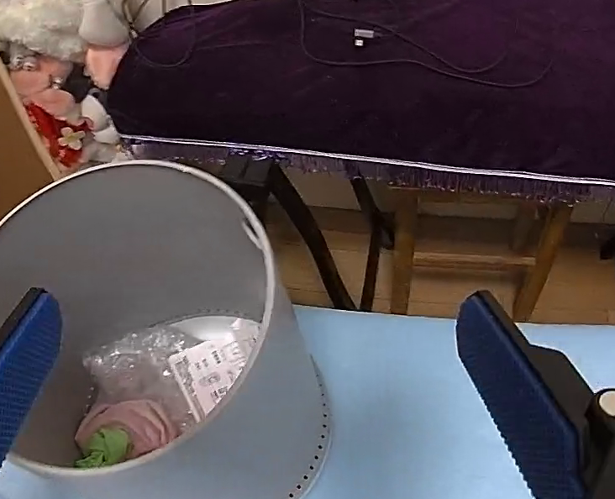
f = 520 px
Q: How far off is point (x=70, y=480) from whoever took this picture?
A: 0.229 metres.
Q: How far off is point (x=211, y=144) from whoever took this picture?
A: 0.695 metres.
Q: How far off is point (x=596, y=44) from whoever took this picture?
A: 0.553 metres.
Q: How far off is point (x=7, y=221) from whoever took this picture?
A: 0.329 metres.
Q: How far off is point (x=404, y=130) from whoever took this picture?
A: 0.606 metres.
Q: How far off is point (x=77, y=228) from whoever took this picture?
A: 0.377 metres.
